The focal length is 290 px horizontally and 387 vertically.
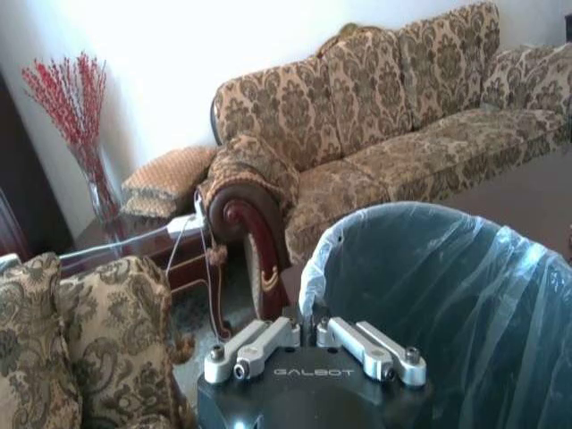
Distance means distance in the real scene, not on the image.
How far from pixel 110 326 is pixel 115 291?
0.069 m

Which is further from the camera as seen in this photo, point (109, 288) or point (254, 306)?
point (254, 306)

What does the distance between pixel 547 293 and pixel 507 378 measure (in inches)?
2.86

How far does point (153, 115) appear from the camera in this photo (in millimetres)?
1966

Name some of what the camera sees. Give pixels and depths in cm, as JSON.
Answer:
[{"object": "trash bin", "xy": [438, 305], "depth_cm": 32.0}]

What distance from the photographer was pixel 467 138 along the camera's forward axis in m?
1.626

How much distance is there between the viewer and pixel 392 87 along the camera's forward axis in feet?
6.420

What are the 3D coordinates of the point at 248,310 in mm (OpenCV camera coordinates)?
(-240, 397, 1648)

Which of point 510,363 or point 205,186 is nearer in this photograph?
point 510,363

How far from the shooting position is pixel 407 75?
6.463 feet

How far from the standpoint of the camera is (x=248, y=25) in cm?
196.6

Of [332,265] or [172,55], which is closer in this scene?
[332,265]

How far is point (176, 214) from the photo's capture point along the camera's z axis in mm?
1587

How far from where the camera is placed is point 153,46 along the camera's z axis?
187.3cm

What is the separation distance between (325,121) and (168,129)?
42.46 inches

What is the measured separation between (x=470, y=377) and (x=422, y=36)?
2069mm

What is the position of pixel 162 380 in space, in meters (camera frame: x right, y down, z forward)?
(-0.340, 0.324, 0.765)

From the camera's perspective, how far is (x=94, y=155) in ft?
5.874
